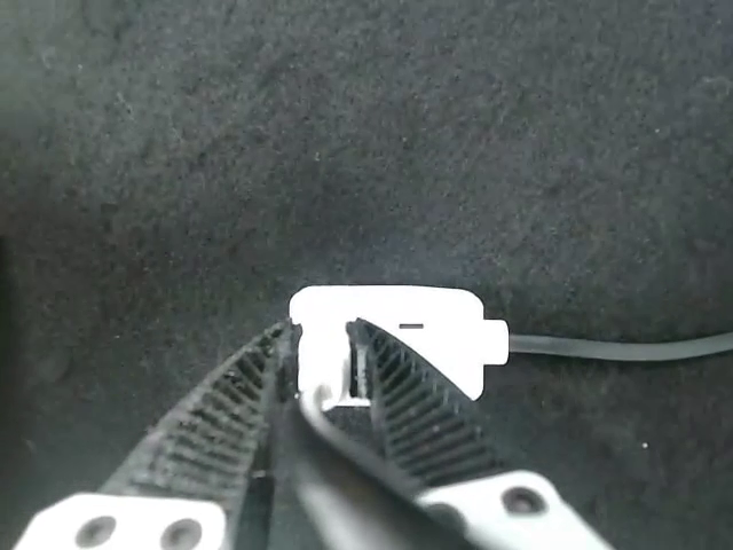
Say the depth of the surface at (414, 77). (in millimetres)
I'd say 138 millimetres.
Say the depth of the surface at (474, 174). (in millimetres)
I'd say 139 millimetres.
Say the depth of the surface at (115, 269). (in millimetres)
I'd say 150 millimetres.
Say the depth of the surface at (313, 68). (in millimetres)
I'd say 140 millimetres.
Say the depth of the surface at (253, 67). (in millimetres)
I'd say 141 millimetres.
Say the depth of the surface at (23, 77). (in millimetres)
I'd say 147 millimetres.
